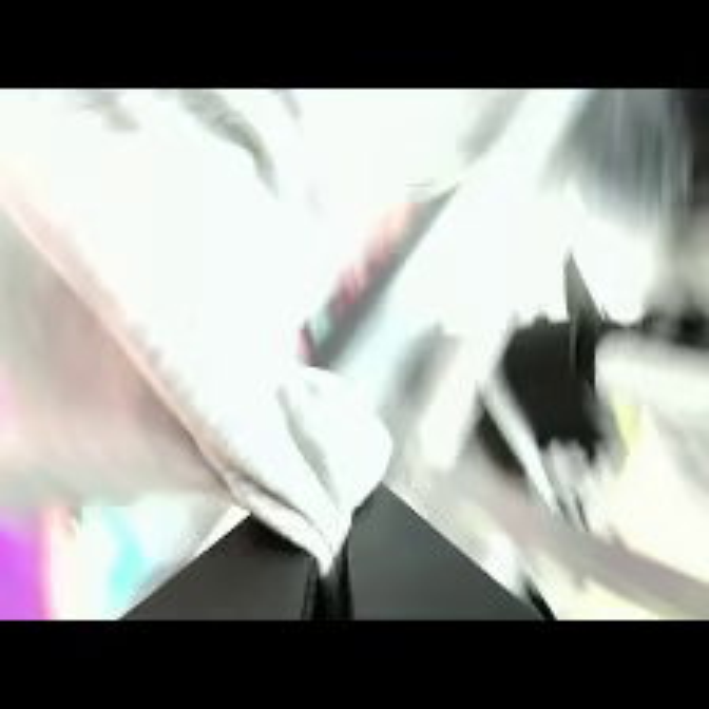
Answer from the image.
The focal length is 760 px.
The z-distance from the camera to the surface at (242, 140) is 21.4 in.
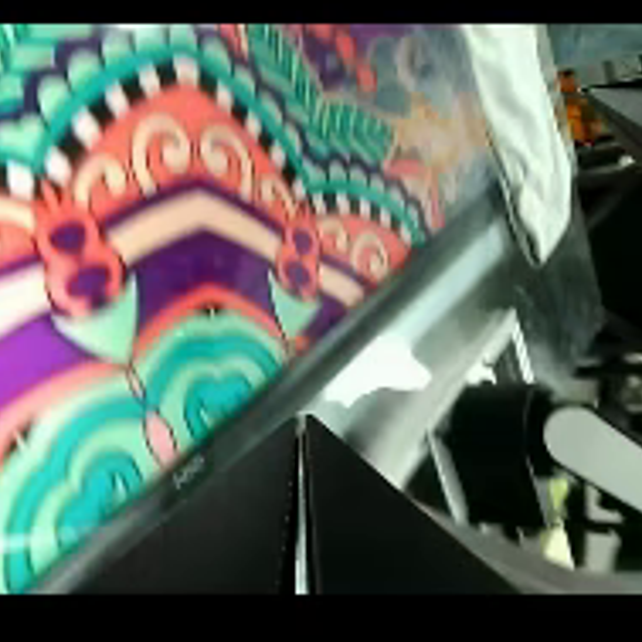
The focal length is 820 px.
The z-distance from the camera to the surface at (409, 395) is 28.4 in.
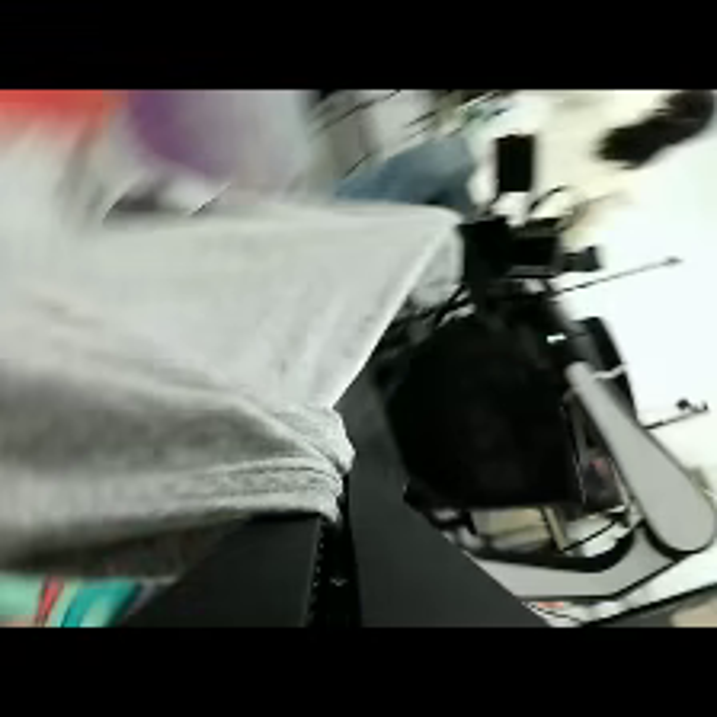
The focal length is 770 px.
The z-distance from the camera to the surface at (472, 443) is 68.4 in.
